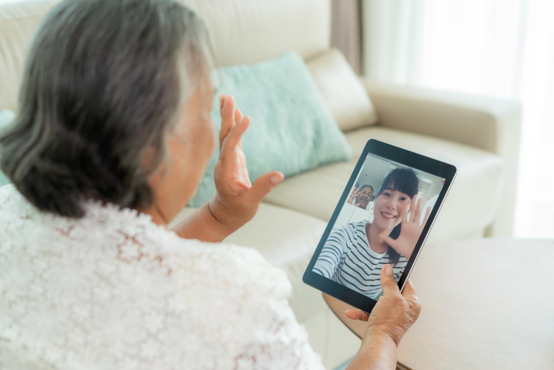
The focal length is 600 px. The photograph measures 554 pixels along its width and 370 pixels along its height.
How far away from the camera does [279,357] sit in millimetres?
622

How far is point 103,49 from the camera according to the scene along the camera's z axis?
23.5 inches

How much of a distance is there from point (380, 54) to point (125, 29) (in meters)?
2.76

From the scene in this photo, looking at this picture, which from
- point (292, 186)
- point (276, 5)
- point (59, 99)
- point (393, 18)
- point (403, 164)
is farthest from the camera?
point (393, 18)

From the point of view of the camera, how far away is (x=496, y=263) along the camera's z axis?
4.37 feet

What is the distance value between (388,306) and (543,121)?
2175 millimetres

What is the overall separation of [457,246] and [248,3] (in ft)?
4.11

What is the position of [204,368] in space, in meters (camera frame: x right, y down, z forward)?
(-0.07, 0.18, 0.60)

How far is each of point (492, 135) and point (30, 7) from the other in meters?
1.59

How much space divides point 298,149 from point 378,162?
3.11 feet

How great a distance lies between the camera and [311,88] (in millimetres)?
2093

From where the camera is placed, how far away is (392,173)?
3.31 feet

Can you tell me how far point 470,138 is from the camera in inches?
87.9

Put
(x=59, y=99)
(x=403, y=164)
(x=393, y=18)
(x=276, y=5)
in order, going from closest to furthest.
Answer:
(x=59, y=99)
(x=403, y=164)
(x=276, y=5)
(x=393, y=18)

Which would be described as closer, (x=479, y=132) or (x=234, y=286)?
(x=234, y=286)

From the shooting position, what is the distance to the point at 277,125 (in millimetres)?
1932

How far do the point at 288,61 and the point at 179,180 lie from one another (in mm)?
1511

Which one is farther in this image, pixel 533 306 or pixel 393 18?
pixel 393 18

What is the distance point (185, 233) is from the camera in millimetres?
1027

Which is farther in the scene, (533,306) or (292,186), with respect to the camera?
(292,186)

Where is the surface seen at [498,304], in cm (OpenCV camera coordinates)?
(43, 23, 116)

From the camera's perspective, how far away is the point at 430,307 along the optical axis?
115 cm

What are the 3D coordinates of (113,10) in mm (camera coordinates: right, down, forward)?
(-167, -178, 620)
